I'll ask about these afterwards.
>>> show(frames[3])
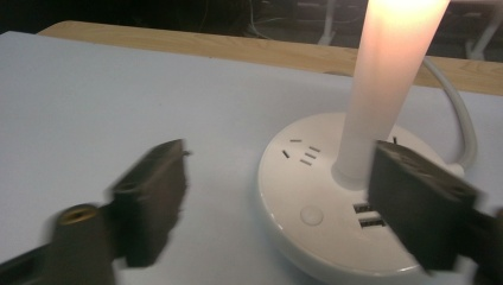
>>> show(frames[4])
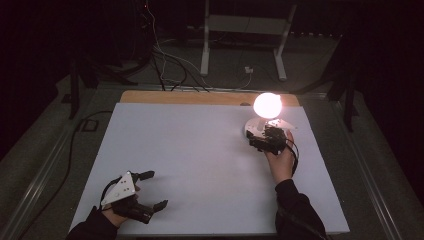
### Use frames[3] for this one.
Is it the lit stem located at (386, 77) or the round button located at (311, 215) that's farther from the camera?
the round button

